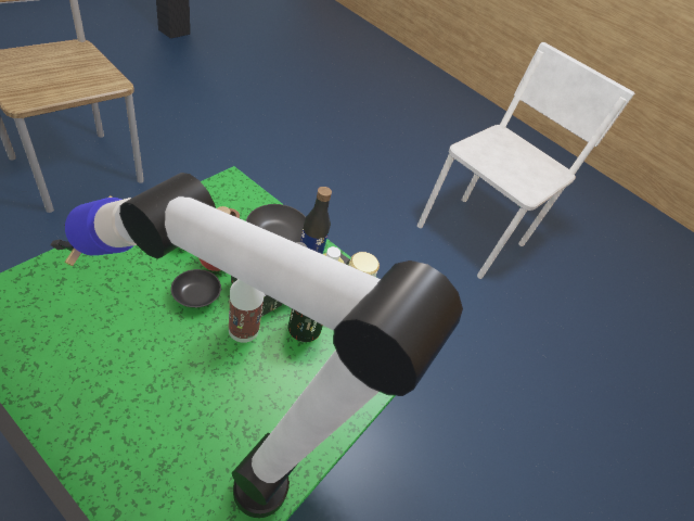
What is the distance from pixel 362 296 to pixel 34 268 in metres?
0.935

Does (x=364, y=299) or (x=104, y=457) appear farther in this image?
(x=104, y=457)

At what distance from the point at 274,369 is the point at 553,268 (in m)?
1.799

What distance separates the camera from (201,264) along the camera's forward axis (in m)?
1.098

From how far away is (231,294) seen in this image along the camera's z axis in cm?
89.4

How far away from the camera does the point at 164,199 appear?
49.9 centimetres

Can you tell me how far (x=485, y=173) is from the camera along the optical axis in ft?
6.267

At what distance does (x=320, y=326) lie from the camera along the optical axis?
0.989 metres

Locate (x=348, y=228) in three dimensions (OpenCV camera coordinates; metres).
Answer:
(0.008, -0.150, 2.200)

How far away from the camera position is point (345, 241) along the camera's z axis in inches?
84.20

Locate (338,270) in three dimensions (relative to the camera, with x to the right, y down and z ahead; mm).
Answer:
(-7, 8, 377)

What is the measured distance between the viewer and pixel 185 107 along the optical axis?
255.7 centimetres

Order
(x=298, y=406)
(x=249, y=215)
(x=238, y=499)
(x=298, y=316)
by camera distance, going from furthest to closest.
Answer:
(x=249, y=215) → (x=298, y=316) → (x=238, y=499) → (x=298, y=406)

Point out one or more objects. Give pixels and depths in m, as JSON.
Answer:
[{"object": "bottle", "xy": [244, 312], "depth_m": 0.906}, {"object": "bowl", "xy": [195, 288], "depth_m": 1.046}]

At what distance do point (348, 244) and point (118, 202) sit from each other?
1.592m

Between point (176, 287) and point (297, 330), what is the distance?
11.19 inches

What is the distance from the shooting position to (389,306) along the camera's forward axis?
32.5 cm

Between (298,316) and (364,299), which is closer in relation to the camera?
(364,299)
